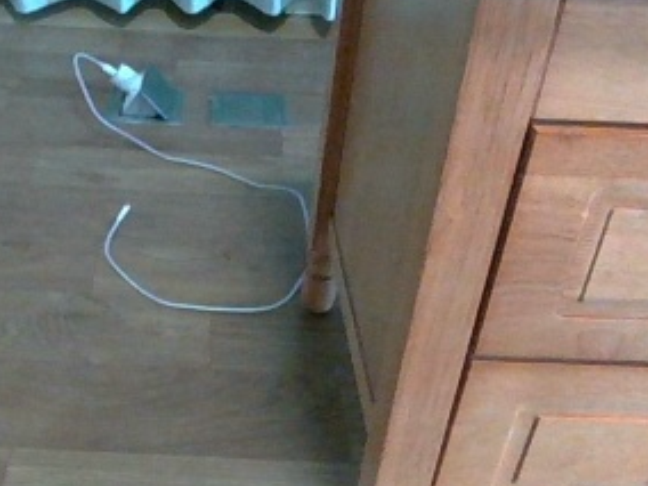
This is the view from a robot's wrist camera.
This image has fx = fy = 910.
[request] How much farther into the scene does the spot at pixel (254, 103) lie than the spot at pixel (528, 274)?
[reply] 93.1 cm
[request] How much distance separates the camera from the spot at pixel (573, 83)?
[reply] 44.8 cm
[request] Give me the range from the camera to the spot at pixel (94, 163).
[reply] 123.2 cm
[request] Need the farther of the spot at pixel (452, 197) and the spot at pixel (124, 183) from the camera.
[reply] The spot at pixel (124, 183)
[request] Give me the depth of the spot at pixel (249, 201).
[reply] 119.2 cm
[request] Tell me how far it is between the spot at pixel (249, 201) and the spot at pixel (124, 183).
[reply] 17.0 cm
